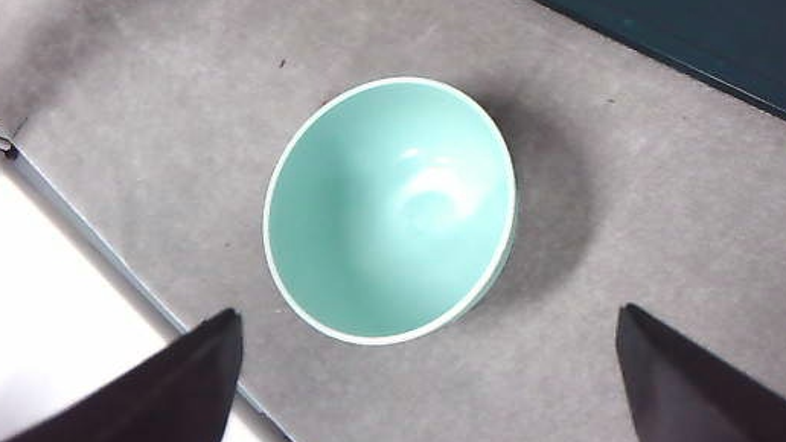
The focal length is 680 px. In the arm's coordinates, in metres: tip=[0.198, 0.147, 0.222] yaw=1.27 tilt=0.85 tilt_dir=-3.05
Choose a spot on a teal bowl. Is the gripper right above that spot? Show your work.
Teal bowl: pixel (392, 211)
Spot straight below the gripper: (613, 402)
Gap right in the picture ≈ -0.102 m
Gap up in the picture ≈ 0.095 m
Picture right, in the arm's axes = (cos(yaw), sin(yaw)) = (cos(1.27), sin(1.27)) = (0.296, 0.955)
Picture up, in the arm's axes = (-sin(yaw), cos(yaw)) = (-0.955, 0.296)
Move = gap right × picture right + gap up × picture up = -0.102 × (0.296, 0.955) + 0.095 × (-0.955, 0.296) = (-0.121, -0.069) m
Target = tip + move = (0.198, 0.147) + (-0.121, -0.069) = (0.077, 0.078) m
Distance to move = √((-0.121)² + (-0.069)²) = 0.139 m
Lined up (within 0.02 m)? 0.139 ≥ 0.02, so no
